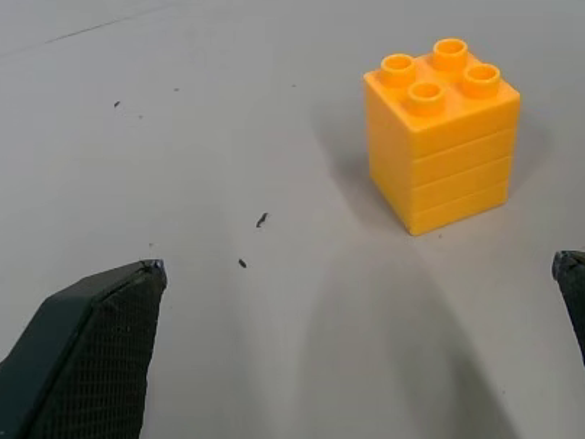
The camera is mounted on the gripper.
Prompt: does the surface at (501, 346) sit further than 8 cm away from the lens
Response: Yes

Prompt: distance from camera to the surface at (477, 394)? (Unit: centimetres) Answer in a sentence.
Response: Looking through the camera, the surface at (477, 394) is about 12.2 cm away.

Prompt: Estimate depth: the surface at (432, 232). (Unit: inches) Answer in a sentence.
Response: The surface at (432, 232) has a depth from the camera of 6.2 in.

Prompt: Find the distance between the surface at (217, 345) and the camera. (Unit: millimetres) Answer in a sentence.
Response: The surface at (217, 345) appears at a camera distance of 139 mm.

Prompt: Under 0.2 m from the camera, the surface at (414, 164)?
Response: Yes

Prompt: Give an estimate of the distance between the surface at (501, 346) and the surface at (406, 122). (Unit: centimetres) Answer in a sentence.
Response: The surface at (406, 122) lies at a distance from the surface at (501, 346) of about 5.7 cm.

